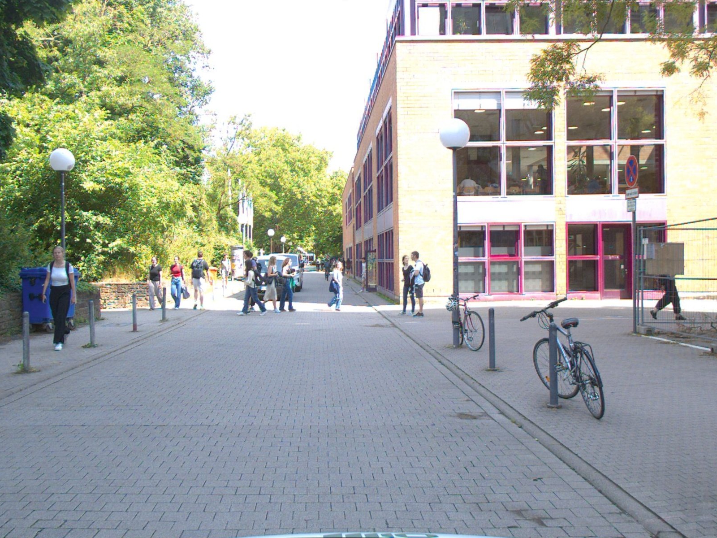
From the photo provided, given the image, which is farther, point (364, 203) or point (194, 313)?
point (364, 203)

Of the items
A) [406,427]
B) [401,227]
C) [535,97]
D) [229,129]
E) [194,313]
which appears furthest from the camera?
[229,129]

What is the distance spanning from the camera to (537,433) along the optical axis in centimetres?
667

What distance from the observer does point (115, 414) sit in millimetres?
7472

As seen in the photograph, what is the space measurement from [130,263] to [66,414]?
18529 mm

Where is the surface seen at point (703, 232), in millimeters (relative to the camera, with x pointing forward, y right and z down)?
(26885, 12692, -1301)

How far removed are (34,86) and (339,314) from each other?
1139cm

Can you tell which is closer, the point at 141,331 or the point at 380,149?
the point at 141,331

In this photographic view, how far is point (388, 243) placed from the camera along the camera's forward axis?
101 ft

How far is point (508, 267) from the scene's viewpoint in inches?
1053

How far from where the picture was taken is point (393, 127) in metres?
27.4

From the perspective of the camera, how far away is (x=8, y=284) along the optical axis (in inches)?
616

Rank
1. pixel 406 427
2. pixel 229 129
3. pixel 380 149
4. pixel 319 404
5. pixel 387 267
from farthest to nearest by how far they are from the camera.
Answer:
pixel 229 129 > pixel 380 149 > pixel 387 267 > pixel 319 404 > pixel 406 427

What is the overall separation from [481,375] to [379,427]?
10.7 feet

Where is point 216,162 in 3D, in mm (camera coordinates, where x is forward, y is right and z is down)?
(55563, -10996, -7818)

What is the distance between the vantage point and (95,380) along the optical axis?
9.60m

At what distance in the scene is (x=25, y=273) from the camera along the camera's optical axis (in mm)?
15317

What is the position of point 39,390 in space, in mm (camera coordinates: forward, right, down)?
(8703, -3868, 1400)

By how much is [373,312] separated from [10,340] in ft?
38.9

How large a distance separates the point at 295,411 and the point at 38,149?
20.1m

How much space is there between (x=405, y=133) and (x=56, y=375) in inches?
728

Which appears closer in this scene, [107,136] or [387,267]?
[107,136]

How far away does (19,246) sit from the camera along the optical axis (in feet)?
50.3
